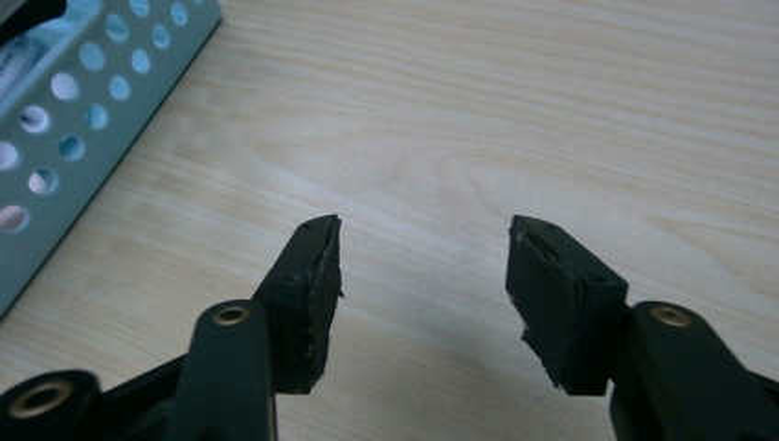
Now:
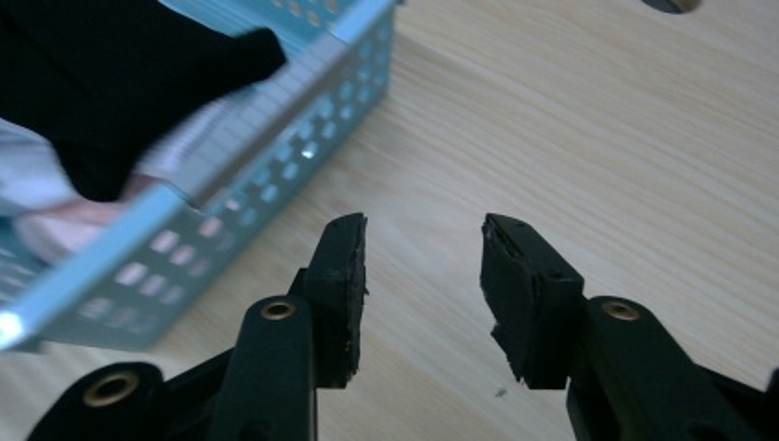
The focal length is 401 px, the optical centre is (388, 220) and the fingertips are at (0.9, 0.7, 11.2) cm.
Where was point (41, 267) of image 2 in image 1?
out of view
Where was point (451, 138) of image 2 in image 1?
[306, 46]
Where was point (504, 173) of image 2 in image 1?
[376, 65]
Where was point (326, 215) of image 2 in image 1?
[173, 167]
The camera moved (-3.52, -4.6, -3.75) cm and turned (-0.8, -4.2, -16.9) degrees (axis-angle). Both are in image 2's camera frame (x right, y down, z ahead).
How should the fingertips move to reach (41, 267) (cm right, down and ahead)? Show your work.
Same point in image 1: out of view, so can't triangulate
Depth by eye ≈ 17.9 cm
Right of the camera ≈ -15.7 cm
Down from the camera ≈ 2.1 cm
Offset = (right, down, depth) − fingertips = (-15.7, 2.1, 17.9) − (0.9, 0.7, 11.2) = (-16.6, 1.4, 6.7) cm
Would closing now pinch that exact spot? no
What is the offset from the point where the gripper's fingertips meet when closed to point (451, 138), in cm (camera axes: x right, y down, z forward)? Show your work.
Same point in image 1: (306, 46)
Lens distortion: small
Corrected for the turn = (306, 46) rotated by (0.8, 4.2, 16.9) degrees = (390, 29)
Parallax in y = 29 − 138 = -109 px
Pixels from centre = 29 − 220 = -191 px
Depth = (focal length × move down − pixels from centre × move ahead) ÷ parallax = (401 × (-4.6) − (-191) × (-3.75)) ÷ (-109) = (-1844.6 − 716.25) ÷ (-109) = -2560.85 ÷ (-109) = 23.5 cm
Right of the camera = (x − centre x) × depth ÷ focal length = (451 − 388) × 23.5 ÷ 401 = 3.7 cm
Down from the camera = (y − centre y) × depth ÷ focal length = (138 − 220) × 23.5 ÷ 401 = -4.8 cm
Offset = (right, down, depth) − fingertips = (3.7, -4.8, 23.5) − (0.9, 0.7, 11.2) = (2.8, -5.5, 12.3) cm
Would closing now pinch that exact spot? no
